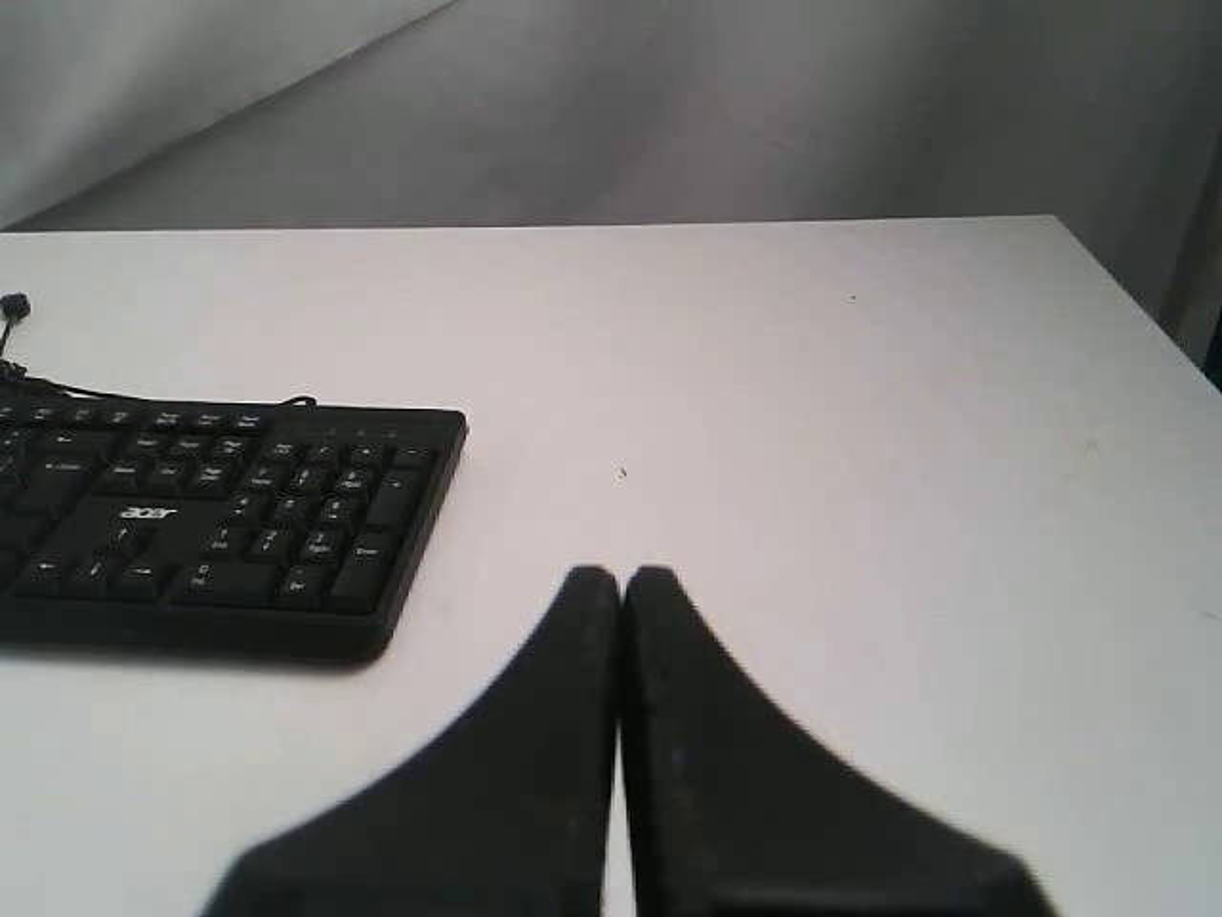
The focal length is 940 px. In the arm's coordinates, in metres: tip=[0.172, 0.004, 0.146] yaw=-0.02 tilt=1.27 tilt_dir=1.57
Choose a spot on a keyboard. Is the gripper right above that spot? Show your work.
Keyboard: pixel (220, 514)
Where the gripper would land: below the picture
Offset right in the picture ~ -0.161 m
Offset up in the picture ~ 0.204 m
Picture right, in the arm's axes = (cos(yaw), sin(yaw)) = (cos(-0.02), sin(-0.02)) = (1.000, -0.020)
Picture up, in the arm's axes = (-sin(yaw), cos(yaw)) = (0.020, 1.000)
Move = offset right * picture right + offset up * picture up = -0.161 * (1.000, -0.020) + 0.204 * (0.020, 1.000) = (-0.157, 0.207) m
New position = tip + move = (0.172, 0.004) + (-0.157, 0.207) = (0.015, 0.211) m
Length of the move = sqrt((-0.157)**2 + 0.207**2) = 0.260 m
Lined up (within 0.02 m)? 0.260 >= 0.02, so no
